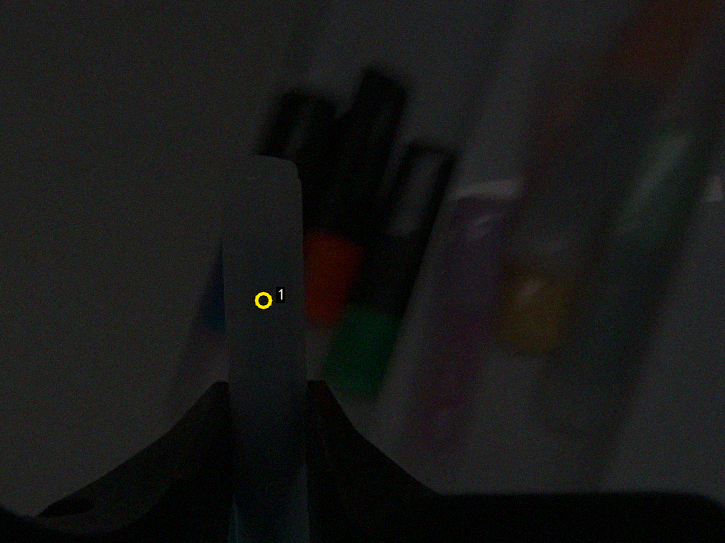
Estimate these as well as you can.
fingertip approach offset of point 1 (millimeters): 7
